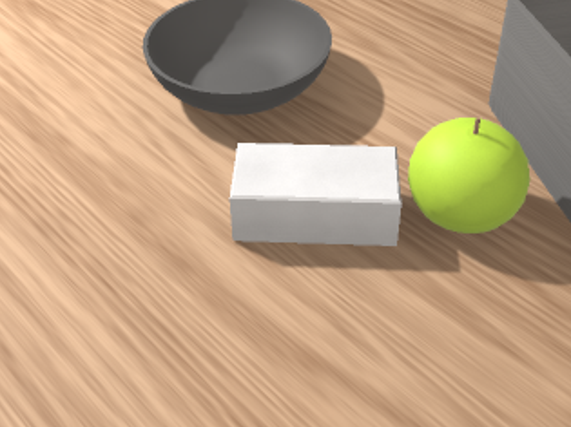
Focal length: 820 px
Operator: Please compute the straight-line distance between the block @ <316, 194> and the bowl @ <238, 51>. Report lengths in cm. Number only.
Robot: 19.0
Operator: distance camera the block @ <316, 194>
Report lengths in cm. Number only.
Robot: 42.8
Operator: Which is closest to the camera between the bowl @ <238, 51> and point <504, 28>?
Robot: point <504, 28>
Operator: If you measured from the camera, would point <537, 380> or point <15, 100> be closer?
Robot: point <537, 380>
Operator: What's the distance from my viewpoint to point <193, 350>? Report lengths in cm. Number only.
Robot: 40.2
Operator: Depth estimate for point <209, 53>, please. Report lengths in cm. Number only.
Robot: 57.3
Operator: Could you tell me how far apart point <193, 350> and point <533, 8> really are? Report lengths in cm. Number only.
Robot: 30.1
